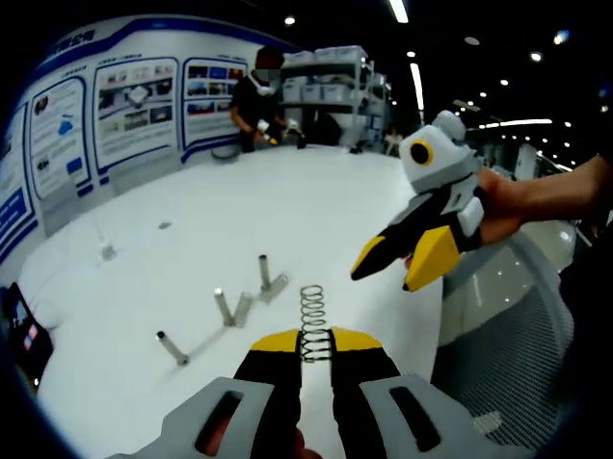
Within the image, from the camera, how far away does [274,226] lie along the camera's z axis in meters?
0.44

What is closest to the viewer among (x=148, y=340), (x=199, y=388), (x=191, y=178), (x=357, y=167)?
(x=199, y=388)

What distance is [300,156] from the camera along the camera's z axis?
3.879 feet

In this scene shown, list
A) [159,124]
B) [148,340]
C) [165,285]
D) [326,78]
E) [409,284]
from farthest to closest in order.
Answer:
[326,78]
[159,124]
[165,285]
[148,340]
[409,284]

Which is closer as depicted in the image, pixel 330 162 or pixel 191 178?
pixel 191 178

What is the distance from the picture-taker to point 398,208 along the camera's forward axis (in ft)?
1.83

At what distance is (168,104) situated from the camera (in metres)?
1.43

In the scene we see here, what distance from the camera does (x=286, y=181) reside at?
0.73 meters

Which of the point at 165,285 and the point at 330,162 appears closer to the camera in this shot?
the point at 165,285

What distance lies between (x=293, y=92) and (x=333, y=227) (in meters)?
2.65

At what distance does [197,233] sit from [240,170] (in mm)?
543

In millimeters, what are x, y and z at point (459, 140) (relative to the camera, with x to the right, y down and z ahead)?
(157, -94, 153)

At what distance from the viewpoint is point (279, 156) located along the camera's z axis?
1176 mm

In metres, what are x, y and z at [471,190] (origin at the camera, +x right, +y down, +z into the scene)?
(0.143, -0.035, 0.132)

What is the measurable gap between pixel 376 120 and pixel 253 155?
2950mm

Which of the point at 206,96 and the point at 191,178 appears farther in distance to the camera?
the point at 206,96

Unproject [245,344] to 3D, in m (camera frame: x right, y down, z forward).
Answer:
(-0.071, 0.132, 0.200)

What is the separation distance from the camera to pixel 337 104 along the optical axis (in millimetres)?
2012

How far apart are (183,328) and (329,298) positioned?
0.20 meters

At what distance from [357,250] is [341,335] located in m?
0.29

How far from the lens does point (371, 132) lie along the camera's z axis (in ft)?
9.90

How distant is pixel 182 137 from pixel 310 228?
2.13 metres

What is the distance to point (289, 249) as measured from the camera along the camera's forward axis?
36.6 cm
